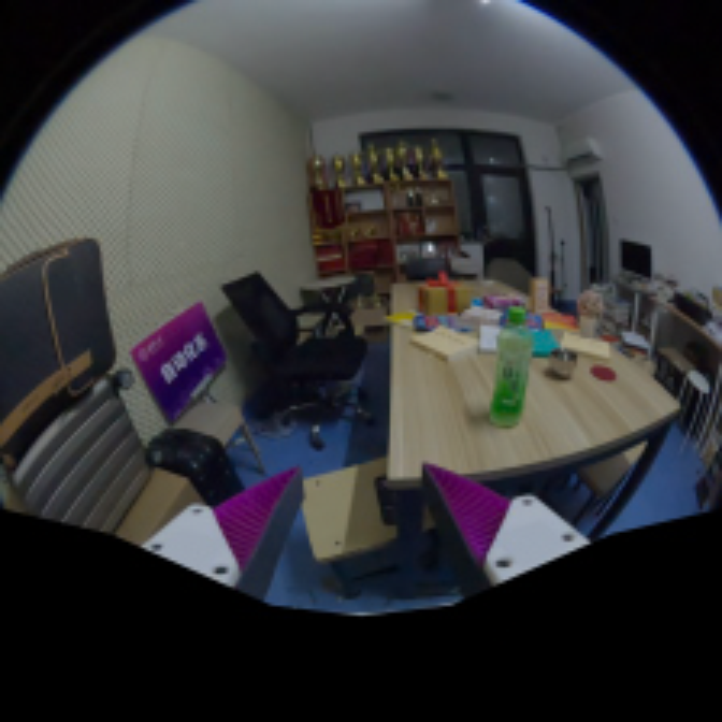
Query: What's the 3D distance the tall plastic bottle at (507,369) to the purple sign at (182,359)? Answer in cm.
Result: roughly 137.6 cm
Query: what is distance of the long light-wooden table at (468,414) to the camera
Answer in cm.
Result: roughly 51.6 cm
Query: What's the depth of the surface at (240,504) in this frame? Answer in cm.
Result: roughly 10.0 cm
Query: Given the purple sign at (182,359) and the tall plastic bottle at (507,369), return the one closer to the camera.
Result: the tall plastic bottle
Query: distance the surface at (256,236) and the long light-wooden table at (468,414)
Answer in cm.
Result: roughly 204.3 cm
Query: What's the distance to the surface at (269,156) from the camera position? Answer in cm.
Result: roughly 191.5 cm
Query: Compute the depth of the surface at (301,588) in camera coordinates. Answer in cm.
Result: roughly 79.5 cm
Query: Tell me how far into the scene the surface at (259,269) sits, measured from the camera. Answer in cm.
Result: roughly 202.0 cm
